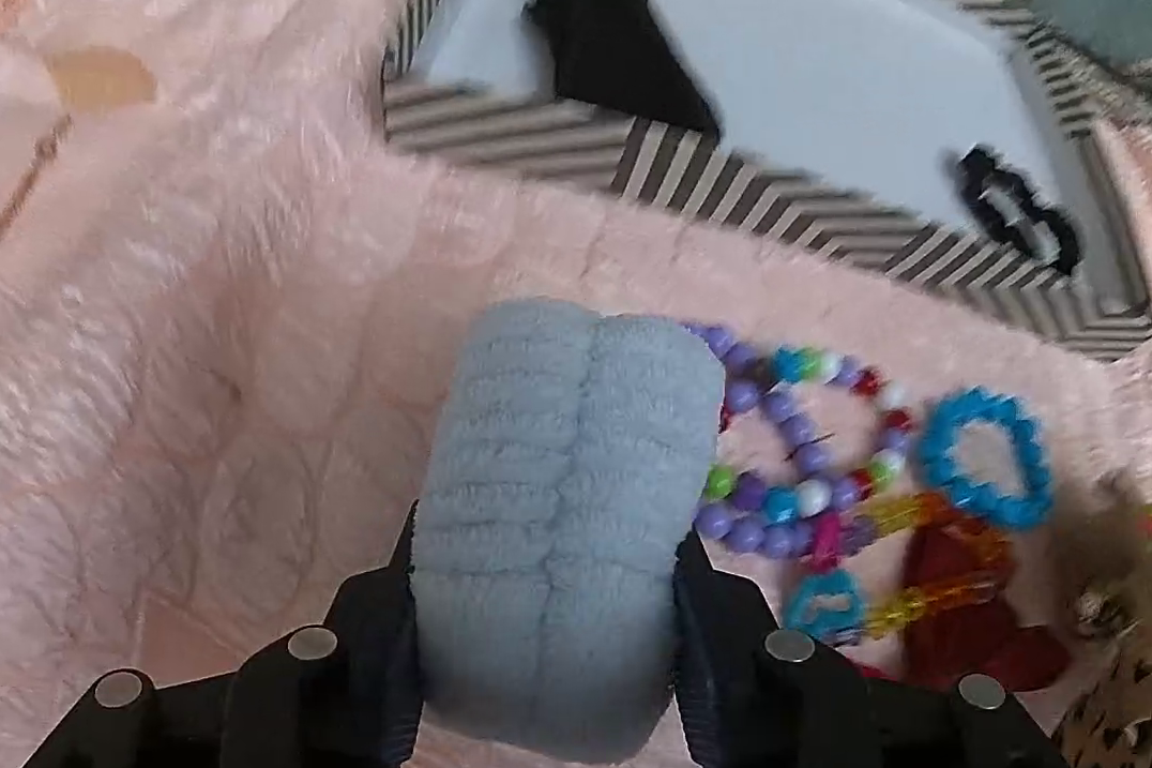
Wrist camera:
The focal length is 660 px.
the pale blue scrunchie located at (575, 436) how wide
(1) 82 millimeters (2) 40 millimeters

(2)

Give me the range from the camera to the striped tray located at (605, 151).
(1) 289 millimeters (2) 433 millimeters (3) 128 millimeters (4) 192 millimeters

(4)

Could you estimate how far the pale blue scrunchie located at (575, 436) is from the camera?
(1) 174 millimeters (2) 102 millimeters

(2)

